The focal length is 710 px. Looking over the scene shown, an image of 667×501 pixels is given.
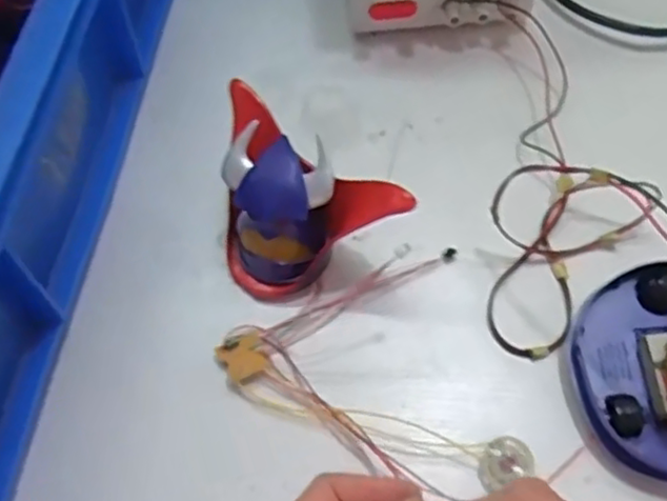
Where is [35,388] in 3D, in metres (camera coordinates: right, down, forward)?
(-0.161, 0.075, 0.384)

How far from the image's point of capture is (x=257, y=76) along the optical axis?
490 mm

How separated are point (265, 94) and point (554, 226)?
0.688ft

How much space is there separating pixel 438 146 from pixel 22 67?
24.9 centimetres

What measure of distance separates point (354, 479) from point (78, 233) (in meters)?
0.220

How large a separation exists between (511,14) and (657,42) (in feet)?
0.349

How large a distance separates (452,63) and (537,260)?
0.528ft

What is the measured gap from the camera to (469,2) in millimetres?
481

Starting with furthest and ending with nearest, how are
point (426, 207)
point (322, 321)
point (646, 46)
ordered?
point (646, 46) → point (426, 207) → point (322, 321)

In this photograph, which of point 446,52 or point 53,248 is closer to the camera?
point 53,248

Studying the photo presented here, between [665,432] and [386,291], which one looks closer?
[665,432]

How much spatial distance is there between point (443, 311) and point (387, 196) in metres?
0.077

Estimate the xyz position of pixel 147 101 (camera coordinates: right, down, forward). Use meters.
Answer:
(-0.124, -0.099, 0.474)

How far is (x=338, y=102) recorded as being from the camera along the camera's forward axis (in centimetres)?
48.2

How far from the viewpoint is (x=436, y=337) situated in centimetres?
39.8

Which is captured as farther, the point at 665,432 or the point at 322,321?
the point at 322,321

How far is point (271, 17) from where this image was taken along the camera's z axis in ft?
1.677

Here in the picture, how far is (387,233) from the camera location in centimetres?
43.5

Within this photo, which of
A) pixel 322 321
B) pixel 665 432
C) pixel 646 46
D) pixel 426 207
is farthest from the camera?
pixel 646 46

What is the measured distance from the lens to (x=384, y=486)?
1.020ft

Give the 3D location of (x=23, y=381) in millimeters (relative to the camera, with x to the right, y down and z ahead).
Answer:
(-166, 70, 381)

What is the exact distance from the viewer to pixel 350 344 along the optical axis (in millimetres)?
391

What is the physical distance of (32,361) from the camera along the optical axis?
0.387 meters
